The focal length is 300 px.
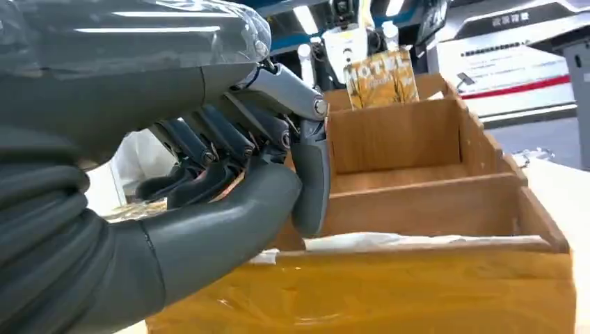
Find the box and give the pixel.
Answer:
(389, 300)

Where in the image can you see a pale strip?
(417, 241)

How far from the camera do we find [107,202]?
1.998 ft
